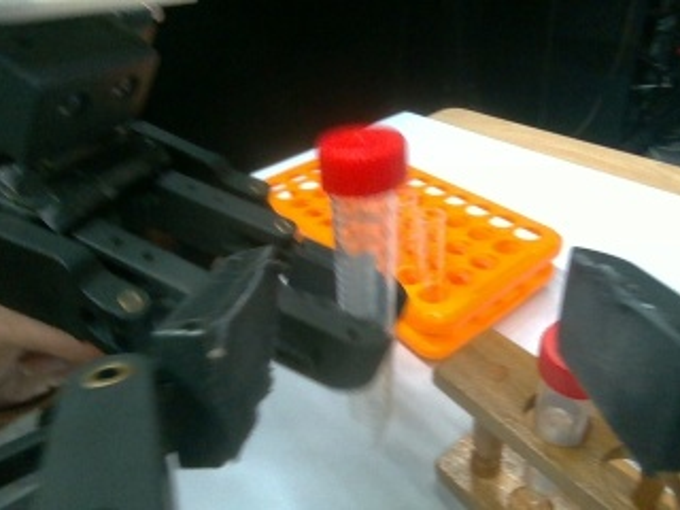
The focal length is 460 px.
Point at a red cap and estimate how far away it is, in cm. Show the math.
Position in the image: (360, 151)
Endpoints: (319, 160), (404, 160)
Span in the image = 404 - 319 = 85 px
Actual span: about 1.9 cm
Depth = focal length * actual span / span in the image = 460 * 1.9 / 85 = 10.3 cm
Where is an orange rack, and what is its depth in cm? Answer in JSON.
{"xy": [500, 245], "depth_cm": 31.3}
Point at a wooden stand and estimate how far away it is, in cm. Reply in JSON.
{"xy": [487, 377], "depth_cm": 17.8}
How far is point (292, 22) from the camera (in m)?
1.150
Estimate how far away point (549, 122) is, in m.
1.574
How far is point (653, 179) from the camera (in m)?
0.480
